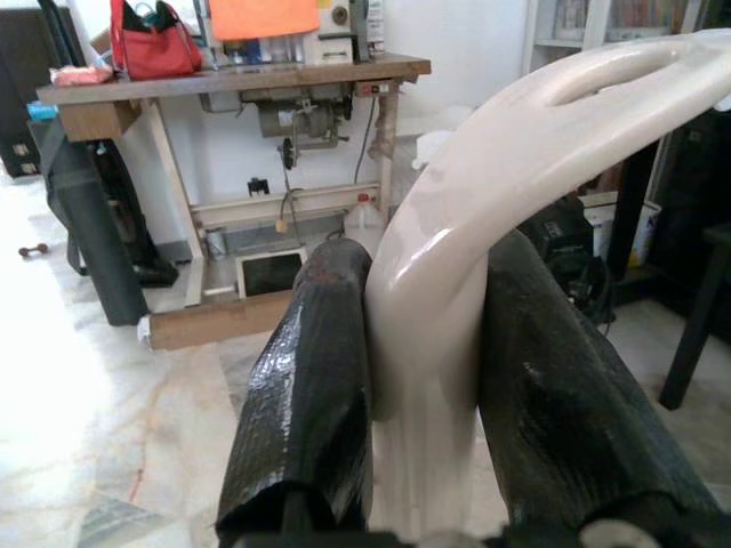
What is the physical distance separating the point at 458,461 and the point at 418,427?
0.019m

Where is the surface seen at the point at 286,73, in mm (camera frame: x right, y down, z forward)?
(-204, -499, 1185)

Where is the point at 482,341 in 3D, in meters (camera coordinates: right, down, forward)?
(0.018, 0.012, 0.071)

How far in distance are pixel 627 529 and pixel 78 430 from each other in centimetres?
127.6

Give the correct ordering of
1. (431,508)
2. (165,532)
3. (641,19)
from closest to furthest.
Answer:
(431,508) → (165,532) → (641,19)

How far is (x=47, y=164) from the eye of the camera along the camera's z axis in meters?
1.202

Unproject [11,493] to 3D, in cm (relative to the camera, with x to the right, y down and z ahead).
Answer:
(-72.6, 47.5, 93.6)

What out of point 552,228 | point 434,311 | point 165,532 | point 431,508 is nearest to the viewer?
point 434,311

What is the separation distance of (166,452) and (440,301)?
1.120m

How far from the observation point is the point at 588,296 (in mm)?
1042

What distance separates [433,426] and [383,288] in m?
0.030

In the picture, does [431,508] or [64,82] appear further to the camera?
[64,82]

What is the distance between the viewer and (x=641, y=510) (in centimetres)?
7.5

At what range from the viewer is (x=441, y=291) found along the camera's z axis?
0.207 feet

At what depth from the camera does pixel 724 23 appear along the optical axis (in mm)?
1096

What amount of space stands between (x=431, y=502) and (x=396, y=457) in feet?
0.051

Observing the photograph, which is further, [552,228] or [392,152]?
[392,152]

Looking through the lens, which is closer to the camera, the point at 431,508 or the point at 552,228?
the point at 431,508

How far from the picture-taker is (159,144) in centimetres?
135.2

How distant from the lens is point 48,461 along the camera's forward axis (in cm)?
99.8

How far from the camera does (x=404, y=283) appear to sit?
0.213ft

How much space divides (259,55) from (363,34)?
0.322 m

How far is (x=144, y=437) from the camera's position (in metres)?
1.039
